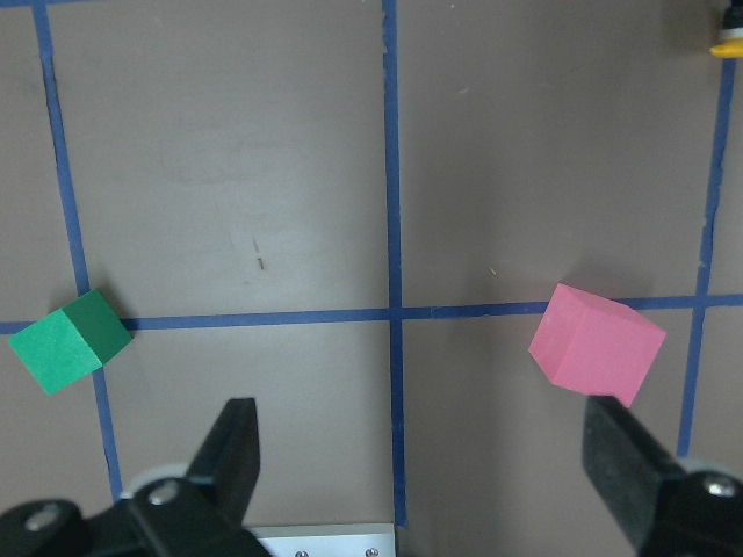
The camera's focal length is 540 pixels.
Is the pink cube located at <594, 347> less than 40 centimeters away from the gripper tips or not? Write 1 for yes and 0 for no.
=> 1
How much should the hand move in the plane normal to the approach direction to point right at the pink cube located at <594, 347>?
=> 12.8 centimeters right / 5.1 centimeters down
